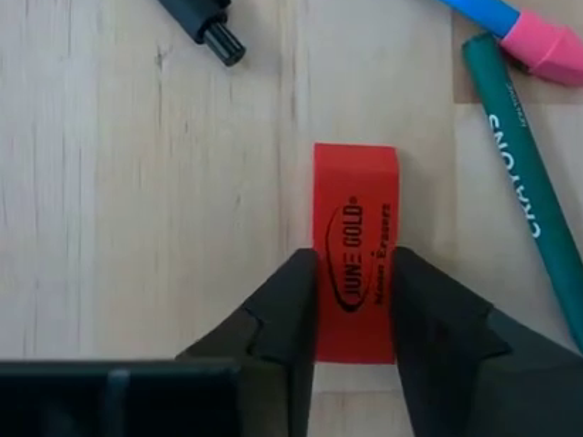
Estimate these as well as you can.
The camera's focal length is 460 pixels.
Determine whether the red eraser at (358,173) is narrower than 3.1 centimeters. Yes
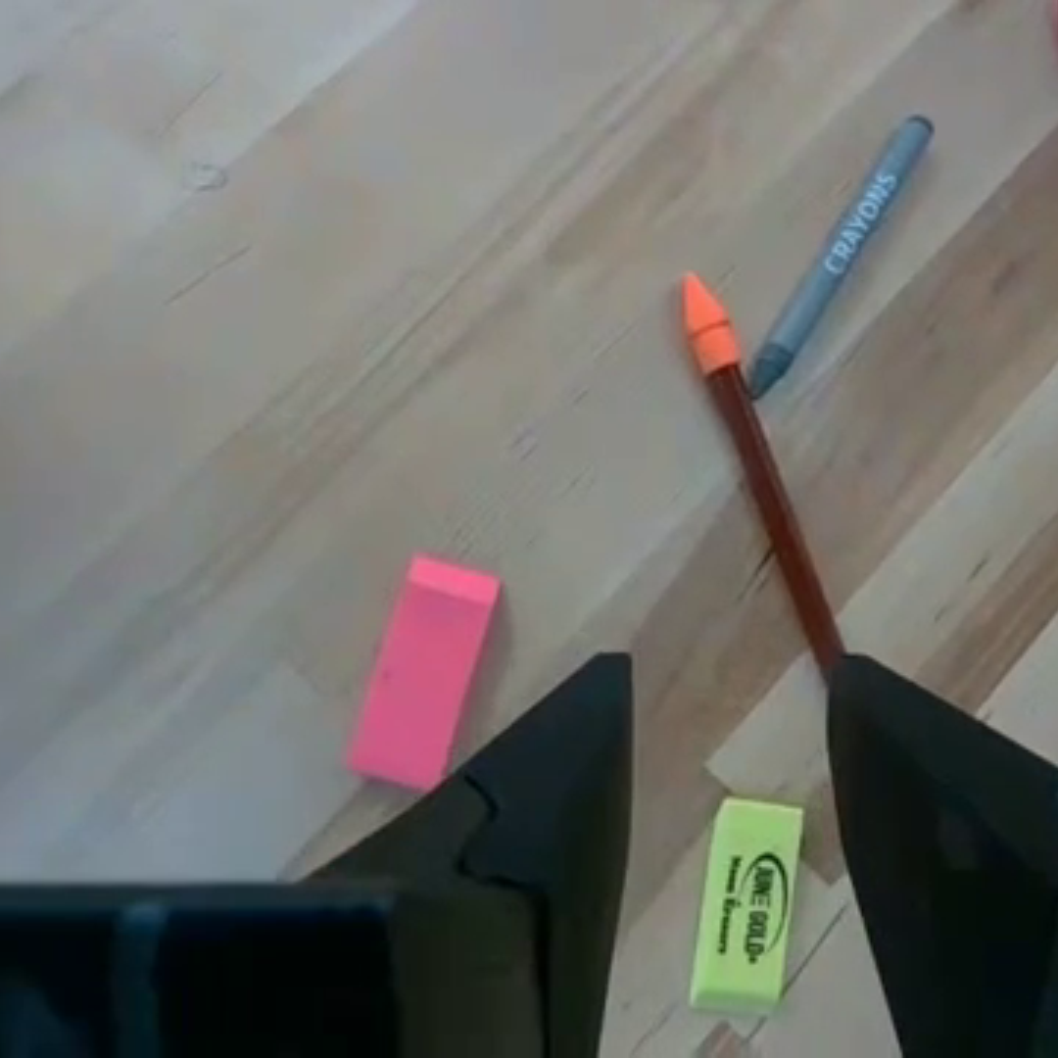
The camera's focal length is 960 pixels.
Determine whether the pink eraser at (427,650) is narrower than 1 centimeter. No
